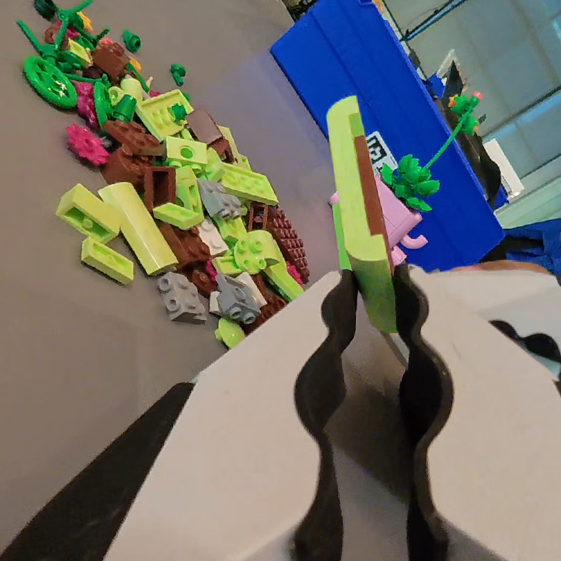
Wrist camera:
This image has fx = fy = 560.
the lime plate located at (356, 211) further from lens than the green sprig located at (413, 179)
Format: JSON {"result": false}
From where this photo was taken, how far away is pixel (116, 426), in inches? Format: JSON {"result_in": 6}
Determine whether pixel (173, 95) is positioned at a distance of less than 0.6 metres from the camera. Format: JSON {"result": true}
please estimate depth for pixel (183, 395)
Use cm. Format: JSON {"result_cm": 10}
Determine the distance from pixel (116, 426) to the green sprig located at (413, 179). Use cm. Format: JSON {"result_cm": 31}
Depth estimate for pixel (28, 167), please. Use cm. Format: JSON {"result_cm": 19}
